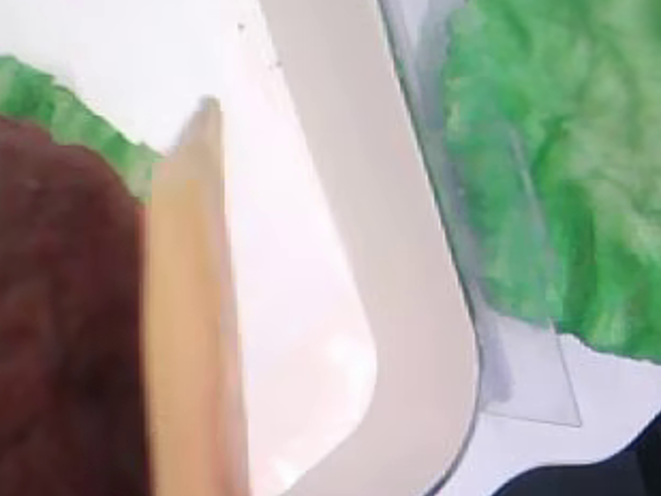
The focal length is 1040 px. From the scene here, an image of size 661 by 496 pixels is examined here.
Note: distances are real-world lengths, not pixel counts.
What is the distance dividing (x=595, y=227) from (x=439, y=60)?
57 millimetres

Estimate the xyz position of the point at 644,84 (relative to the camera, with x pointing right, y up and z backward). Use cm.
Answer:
(7.0, 3.6, -24.6)

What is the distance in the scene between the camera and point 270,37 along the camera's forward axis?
0.747 feet

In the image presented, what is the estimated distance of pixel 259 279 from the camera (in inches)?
9.02

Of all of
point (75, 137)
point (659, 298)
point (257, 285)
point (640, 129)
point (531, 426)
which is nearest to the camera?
point (75, 137)

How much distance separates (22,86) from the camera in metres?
0.16

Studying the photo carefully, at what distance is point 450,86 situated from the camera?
10.01 inches

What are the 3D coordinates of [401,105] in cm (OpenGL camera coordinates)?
(1.4, 3.0, -22.4)

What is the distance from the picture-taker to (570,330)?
0.29m

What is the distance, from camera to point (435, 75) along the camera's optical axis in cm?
25.8

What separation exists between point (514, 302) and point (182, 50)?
108mm

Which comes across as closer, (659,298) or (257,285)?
(257,285)

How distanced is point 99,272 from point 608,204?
0.499 feet

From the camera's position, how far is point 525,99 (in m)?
0.26

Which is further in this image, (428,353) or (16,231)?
(428,353)

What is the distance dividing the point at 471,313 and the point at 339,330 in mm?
30

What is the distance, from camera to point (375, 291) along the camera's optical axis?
0.25 meters

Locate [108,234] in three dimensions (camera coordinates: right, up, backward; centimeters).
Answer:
(-3.2, 0.2, -15.0)

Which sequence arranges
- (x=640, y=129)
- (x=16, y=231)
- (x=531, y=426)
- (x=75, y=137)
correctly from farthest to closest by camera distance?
(x=531, y=426), (x=640, y=129), (x=75, y=137), (x=16, y=231)

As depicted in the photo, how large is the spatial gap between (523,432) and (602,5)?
0.390ft

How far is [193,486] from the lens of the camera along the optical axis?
0.08m

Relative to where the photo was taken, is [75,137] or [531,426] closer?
[75,137]

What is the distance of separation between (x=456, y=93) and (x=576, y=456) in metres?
0.12
